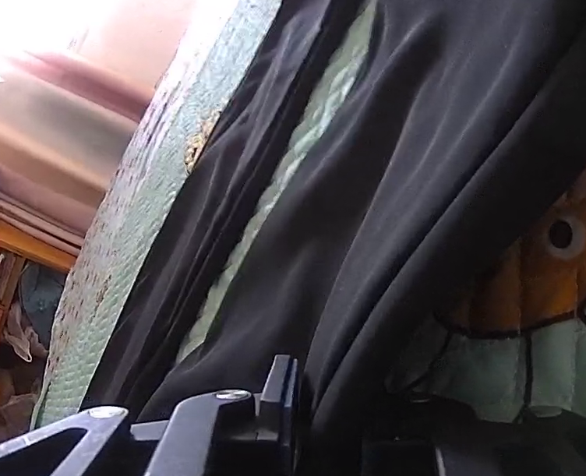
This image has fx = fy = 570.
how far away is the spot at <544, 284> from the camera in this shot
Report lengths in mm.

130 mm

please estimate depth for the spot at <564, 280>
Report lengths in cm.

12.5 cm

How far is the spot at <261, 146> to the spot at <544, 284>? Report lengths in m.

0.246 m

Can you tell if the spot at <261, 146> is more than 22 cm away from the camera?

Yes

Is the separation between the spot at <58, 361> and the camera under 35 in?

No

